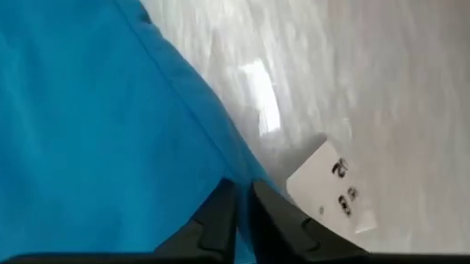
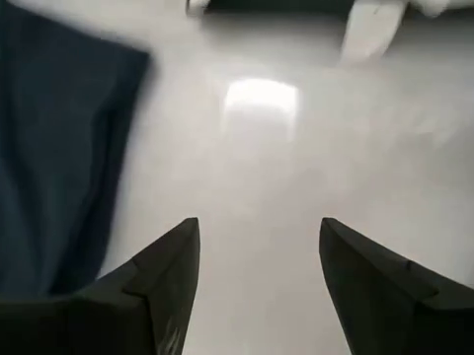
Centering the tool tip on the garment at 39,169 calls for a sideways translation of 21 cm left.
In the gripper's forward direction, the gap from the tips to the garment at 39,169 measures 21 cm.
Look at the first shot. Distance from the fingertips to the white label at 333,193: 5 cm.
